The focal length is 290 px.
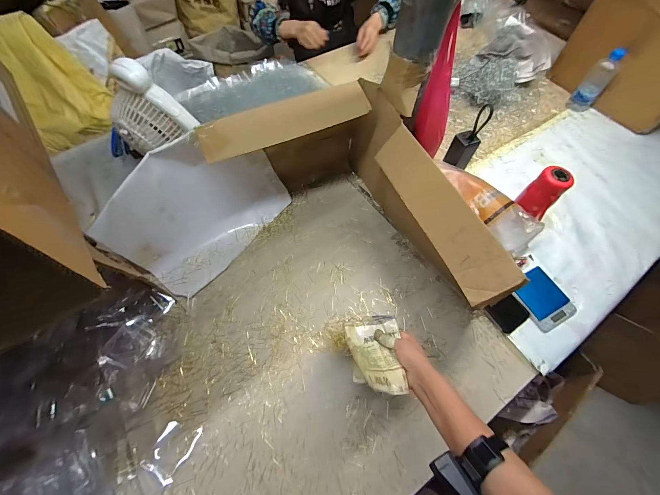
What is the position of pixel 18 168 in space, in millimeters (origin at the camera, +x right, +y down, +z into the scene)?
(-320, -81, 300)

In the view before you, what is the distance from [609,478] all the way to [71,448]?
5.837 ft

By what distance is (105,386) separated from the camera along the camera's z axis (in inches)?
22.03

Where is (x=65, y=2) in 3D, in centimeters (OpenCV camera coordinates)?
(-90.8, -84.1, 100.4)

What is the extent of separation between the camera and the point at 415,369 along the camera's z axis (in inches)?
19.16

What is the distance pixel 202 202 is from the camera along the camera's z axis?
0.708 m

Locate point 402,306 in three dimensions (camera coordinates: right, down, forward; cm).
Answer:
(16.7, 13.5, 67.2)

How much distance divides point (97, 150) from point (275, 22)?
0.765 m

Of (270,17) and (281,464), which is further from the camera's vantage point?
(270,17)

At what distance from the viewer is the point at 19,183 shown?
286 millimetres

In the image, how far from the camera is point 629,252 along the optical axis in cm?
76.6

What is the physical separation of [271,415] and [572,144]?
119.7 cm

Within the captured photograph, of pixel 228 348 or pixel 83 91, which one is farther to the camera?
pixel 83 91

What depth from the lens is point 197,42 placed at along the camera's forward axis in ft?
4.978

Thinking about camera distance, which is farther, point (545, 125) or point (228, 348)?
point (545, 125)

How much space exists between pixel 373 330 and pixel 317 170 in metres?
0.475

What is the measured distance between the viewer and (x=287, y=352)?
621mm

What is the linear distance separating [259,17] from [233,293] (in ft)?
3.503

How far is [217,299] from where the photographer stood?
0.672 metres

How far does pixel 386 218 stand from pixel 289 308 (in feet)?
1.143

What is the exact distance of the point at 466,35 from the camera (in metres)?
1.279
